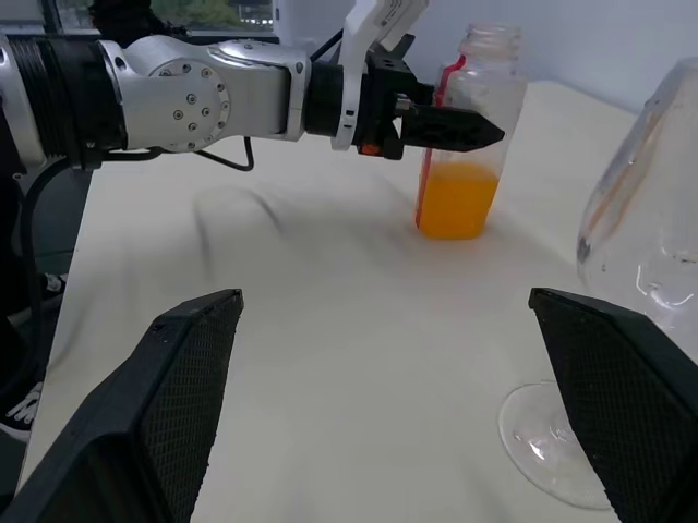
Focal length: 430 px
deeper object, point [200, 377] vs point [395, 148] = Point [395, 148].
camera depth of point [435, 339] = 26.7 cm.
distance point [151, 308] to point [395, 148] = 19.7 cm.
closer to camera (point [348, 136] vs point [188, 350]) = Point [188, 350].
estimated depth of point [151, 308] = 28.1 cm.
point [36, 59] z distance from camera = 21.5 cm.
